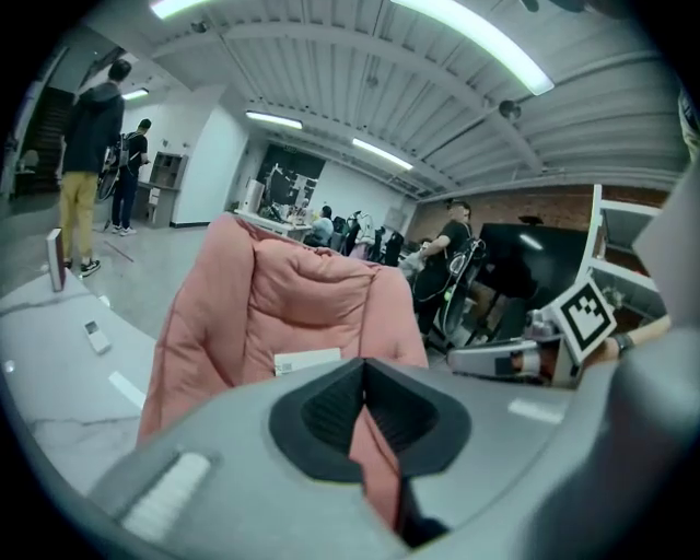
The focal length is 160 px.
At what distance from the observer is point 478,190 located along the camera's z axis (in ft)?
7.643

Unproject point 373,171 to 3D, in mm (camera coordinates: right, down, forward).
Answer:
(394, -2819, 3953)

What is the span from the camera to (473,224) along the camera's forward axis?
2416mm

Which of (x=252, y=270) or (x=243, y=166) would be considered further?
(x=243, y=166)

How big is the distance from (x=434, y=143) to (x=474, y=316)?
2.818 m

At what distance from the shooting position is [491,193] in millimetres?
2135

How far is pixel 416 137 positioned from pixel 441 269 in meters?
2.494

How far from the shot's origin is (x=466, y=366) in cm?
14.8

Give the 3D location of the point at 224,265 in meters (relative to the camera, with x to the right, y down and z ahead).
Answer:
(-0.288, -0.025, 0.299)

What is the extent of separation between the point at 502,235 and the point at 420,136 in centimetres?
210.2

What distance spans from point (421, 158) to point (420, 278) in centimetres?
274.0

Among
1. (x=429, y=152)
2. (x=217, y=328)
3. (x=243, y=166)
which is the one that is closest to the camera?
(x=217, y=328)

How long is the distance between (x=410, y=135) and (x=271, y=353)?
11.189 ft

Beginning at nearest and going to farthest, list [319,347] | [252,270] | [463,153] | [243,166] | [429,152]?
1. [252,270]
2. [319,347]
3. [463,153]
4. [429,152]
5. [243,166]

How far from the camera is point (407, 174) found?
3619mm

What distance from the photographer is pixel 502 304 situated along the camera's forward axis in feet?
5.231

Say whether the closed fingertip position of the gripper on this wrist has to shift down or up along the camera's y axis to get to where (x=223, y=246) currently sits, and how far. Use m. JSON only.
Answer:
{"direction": "up", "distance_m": 0.121}

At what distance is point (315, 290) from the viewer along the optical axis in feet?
1.459

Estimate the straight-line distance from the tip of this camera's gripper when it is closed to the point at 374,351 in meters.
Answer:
0.418

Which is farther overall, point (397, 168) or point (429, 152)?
point (397, 168)

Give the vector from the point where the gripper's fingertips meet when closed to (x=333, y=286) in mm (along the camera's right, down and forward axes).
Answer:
(-82, -27, 364)

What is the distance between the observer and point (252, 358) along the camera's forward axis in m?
0.342

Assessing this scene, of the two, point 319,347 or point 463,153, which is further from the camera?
point 463,153

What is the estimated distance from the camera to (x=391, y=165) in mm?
3524

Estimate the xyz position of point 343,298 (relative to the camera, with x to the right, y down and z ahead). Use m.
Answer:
(-0.044, 0.064, 0.493)

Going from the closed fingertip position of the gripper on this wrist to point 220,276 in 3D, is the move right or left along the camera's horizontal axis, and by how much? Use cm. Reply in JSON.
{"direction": "left", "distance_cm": 29.6}

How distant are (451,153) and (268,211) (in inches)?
119.13
